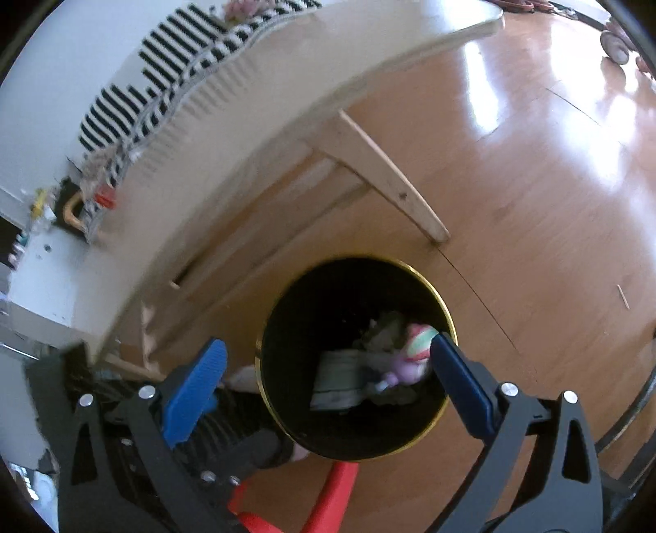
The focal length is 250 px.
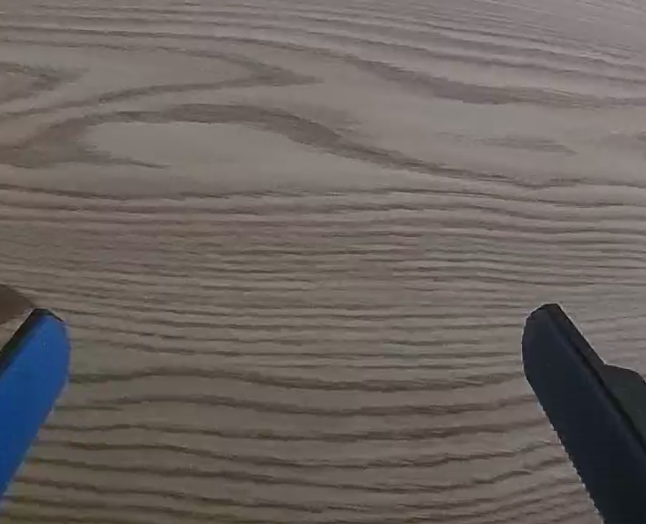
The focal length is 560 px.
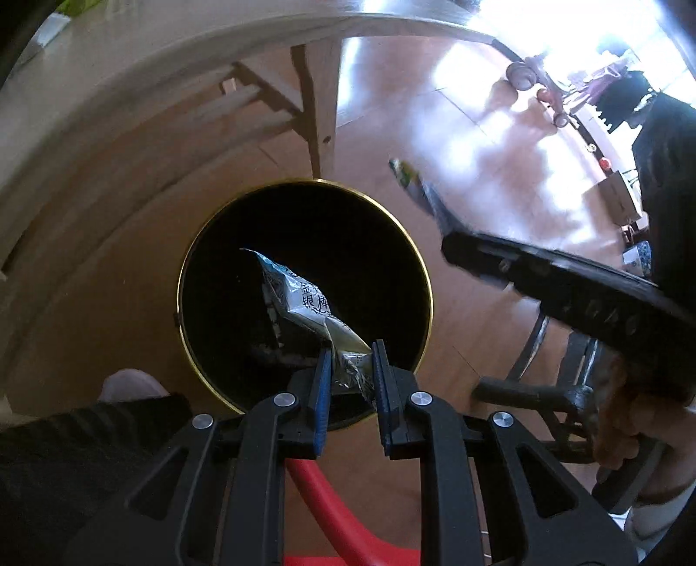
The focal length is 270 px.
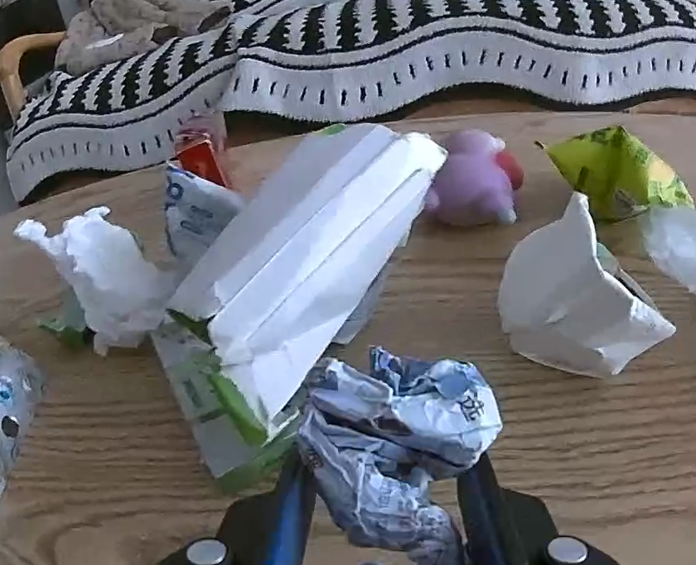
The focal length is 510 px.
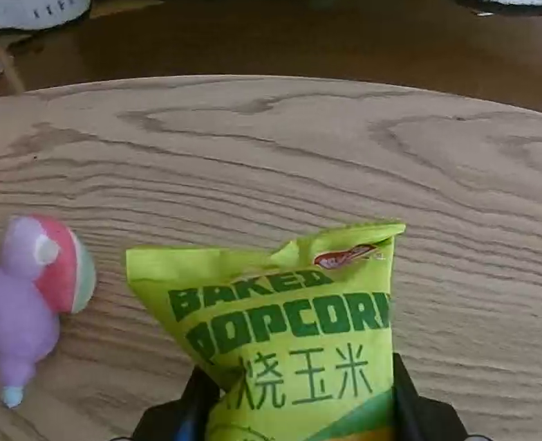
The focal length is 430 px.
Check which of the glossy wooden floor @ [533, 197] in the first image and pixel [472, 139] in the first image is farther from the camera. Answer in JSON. {"result": "pixel [472, 139] in the first image"}
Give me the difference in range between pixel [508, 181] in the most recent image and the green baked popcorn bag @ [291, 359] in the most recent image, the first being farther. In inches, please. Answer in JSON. {"result_in": 3.4}
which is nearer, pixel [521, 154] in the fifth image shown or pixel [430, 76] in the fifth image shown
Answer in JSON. {"result": "pixel [521, 154] in the fifth image shown"}
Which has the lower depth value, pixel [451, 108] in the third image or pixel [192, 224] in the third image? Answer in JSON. {"result": "pixel [192, 224] in the third image"}
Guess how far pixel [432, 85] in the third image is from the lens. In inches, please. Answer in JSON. {"result_in": 35.2}
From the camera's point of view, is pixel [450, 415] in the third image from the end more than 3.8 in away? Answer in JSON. {"result": false}
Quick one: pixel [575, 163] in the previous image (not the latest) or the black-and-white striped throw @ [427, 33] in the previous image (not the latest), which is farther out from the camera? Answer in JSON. {"result": "black-and-white striped throw @ [427, 33] in the previous image (not the latest)"}
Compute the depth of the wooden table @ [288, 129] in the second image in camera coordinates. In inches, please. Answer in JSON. {"result_in": 7.0}
